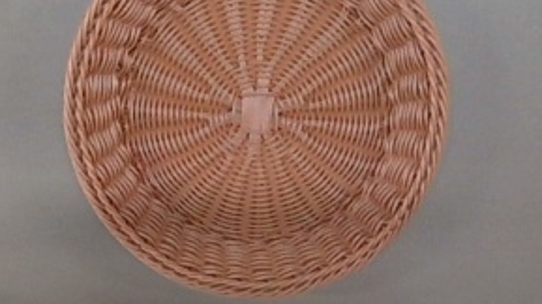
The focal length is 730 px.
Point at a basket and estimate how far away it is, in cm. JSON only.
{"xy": [259, 77], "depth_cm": 59.1}
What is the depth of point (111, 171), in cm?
58.9
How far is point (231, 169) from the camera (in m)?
0.610
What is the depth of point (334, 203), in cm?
61.5
